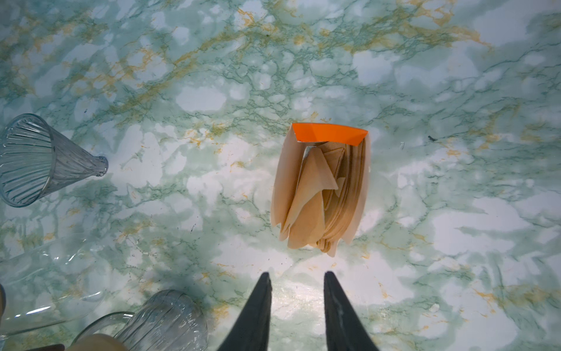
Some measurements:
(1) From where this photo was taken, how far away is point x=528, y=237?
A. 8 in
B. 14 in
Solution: A
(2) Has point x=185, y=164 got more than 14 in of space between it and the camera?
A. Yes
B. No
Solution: B
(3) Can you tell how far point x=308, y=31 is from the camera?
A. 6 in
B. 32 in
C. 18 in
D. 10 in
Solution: D
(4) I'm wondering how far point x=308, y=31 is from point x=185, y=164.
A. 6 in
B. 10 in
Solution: B
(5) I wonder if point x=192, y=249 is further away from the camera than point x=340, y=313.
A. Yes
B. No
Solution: A
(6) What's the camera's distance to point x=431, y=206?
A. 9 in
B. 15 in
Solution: A
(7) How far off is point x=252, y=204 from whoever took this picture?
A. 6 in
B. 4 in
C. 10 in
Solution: C
